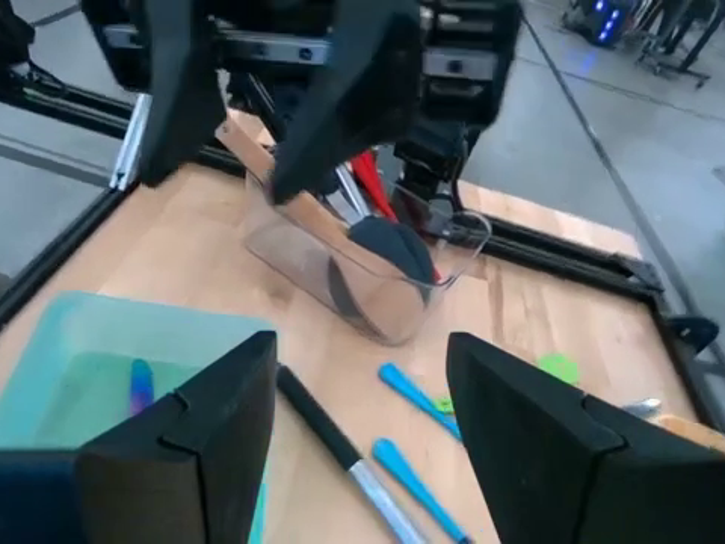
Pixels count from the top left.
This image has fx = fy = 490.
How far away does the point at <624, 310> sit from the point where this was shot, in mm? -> 700 millimeters
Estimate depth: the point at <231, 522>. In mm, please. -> 72 millimeters
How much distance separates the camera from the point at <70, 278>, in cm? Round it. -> 47 centimeters
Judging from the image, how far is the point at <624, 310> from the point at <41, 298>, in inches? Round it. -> 28 inches
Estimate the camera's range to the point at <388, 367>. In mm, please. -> 500 millimeters
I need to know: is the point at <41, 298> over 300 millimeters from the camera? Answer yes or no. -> yes
